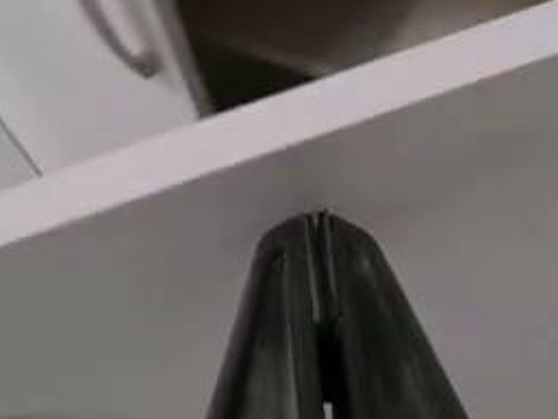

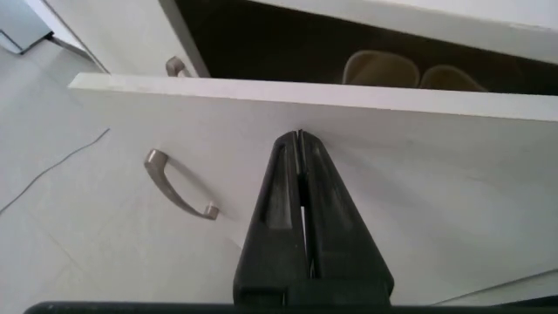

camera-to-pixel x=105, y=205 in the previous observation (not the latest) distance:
17.4 cm
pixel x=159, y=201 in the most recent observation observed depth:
105.6 cm
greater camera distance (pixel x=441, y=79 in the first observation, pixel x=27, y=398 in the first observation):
Pixel x=27, y=398 in the first observation
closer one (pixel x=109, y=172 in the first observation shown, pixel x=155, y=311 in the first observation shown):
Pixel x=109, y=172 in the first observation shown
